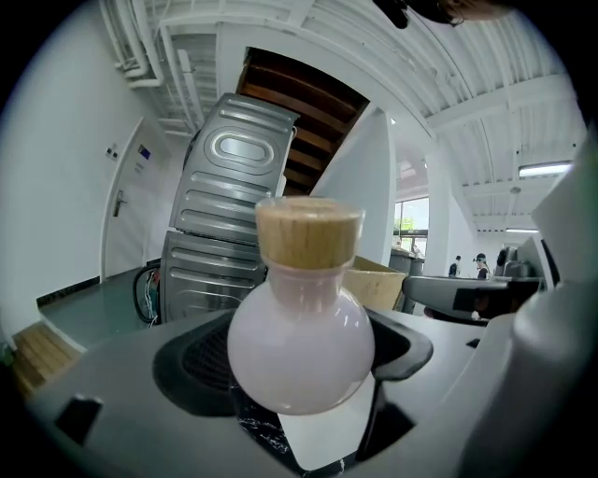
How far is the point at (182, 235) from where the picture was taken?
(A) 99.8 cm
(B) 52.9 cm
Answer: B
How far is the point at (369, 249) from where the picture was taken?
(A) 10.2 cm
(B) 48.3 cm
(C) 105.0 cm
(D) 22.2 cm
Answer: C
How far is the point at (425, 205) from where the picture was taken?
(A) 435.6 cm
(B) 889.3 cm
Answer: A
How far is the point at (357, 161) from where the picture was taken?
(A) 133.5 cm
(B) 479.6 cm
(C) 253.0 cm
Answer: A
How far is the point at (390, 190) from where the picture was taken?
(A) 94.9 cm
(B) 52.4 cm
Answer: A
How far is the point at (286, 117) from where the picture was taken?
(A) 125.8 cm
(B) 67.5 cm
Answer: B
